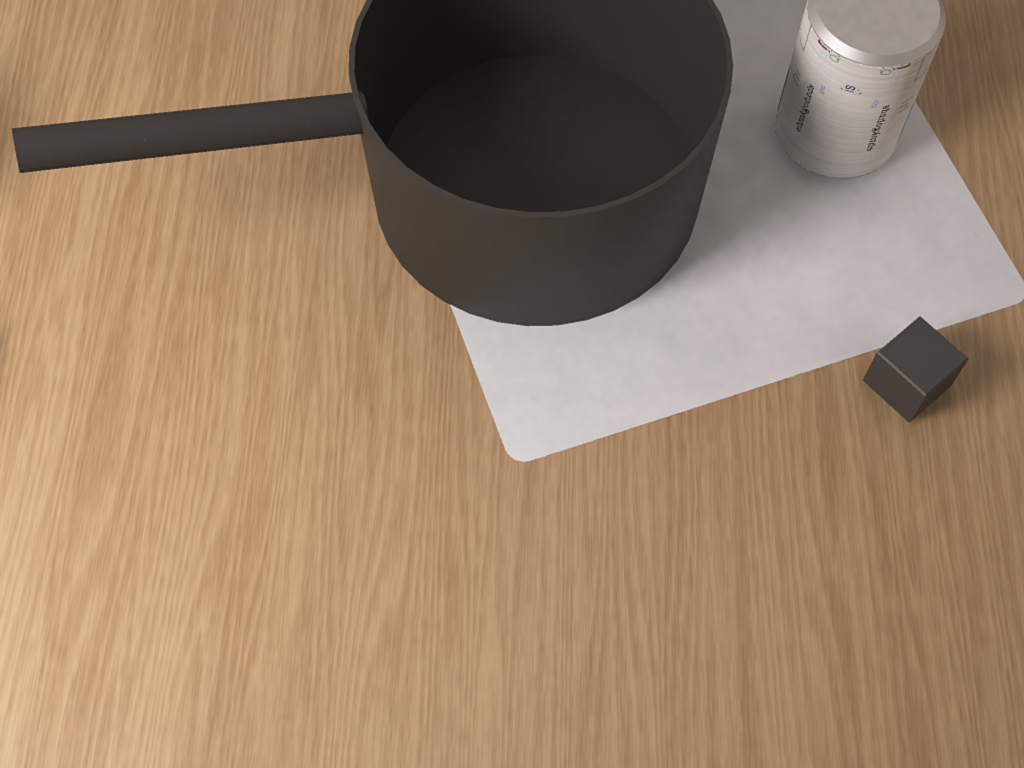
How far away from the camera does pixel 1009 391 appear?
75.0cm

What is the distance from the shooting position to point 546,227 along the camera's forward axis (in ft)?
2.206

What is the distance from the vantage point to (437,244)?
71.8cm

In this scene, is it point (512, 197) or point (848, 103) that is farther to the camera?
point (512, 197)

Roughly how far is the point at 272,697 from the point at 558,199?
1.073 ft

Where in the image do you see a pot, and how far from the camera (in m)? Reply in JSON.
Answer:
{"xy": [494, 142], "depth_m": 0.819}

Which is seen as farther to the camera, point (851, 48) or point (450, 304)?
point (450, 304)

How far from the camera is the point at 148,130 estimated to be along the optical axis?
66.4 centimetres

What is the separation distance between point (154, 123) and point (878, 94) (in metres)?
0.381

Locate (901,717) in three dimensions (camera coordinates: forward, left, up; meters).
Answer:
(0.670, -0.192, -0.164)

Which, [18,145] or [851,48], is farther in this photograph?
[851,48]

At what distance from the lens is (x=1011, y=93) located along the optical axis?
2.761ft

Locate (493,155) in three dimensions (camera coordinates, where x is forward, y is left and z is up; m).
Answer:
(0.815, 0.011, 0.137)

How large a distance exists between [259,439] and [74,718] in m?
0.170

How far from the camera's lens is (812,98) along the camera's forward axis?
76.1cm

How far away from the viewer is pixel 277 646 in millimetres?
686

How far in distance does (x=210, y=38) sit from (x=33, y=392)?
260 mm

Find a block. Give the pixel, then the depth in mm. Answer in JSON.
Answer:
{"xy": [914, 369], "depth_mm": 717}

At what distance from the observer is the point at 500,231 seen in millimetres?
679
